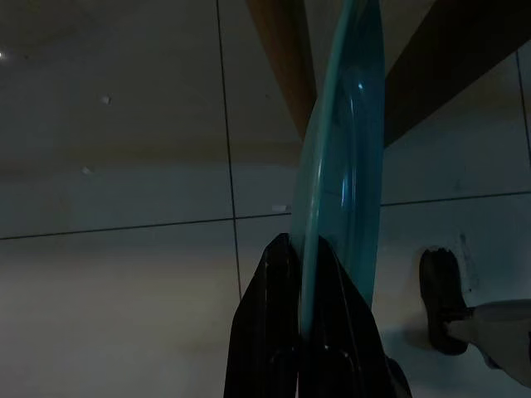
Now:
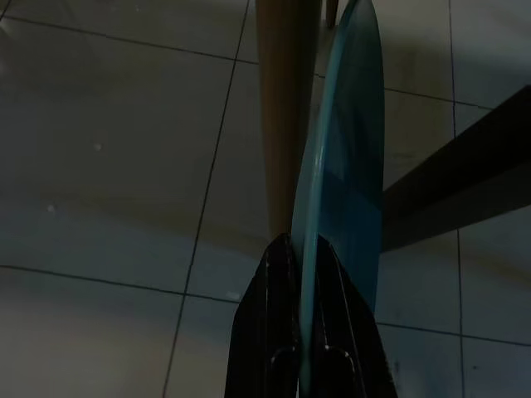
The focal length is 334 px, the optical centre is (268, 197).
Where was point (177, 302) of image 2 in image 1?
[230, 227]
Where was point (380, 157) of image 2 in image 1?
moved
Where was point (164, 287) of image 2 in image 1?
[213, 216]
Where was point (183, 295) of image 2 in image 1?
[233, 219]
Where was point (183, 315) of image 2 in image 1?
[239, 237]
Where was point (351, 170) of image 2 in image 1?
moved
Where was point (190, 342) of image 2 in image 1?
[252, 260]
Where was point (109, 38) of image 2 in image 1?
out of view
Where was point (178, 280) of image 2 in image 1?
[224, 206]
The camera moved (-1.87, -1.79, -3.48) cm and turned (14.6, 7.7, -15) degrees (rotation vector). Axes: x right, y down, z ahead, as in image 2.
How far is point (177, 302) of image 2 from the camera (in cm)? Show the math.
Same point in image 1: (230, 227)
Lens distortion: small
Without the rotation = (230, 227) rotated by (-14.6, -7.7, 15) degrees = (162, 300)
Parallax in x = 162 - 177 = -15 px
Pixels from centre = 162 - 268 = -106 px
Depth = (focal length · move right - pixels from centre · move ahead) / parallax = (334 · (-1.87) - (-106) · (-3.48)) / (-15) = (-624.58 - 368.88) / (-15) = -993.46 / (-15) = 66.2 cm
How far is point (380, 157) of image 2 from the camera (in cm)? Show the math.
Same point in image 1: it moved, so can't triangulate
Estimated depth ≈ 20.2 cm
